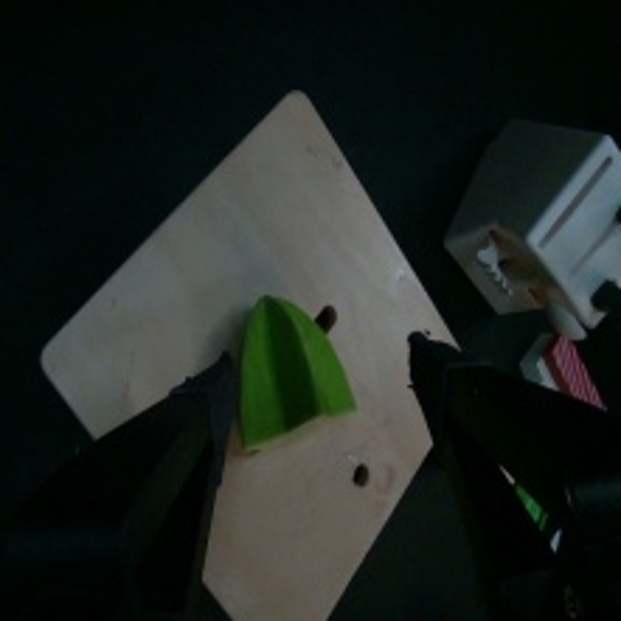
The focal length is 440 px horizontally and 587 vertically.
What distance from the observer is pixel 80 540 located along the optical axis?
0.231 ft

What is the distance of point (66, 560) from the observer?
0.229 ft

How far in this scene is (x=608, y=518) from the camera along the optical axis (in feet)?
0.23

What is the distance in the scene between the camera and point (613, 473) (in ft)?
0.24

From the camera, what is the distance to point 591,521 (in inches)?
2.81

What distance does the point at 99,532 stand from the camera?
7.1 centimetres

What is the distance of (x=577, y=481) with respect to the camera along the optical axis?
72 millimetres
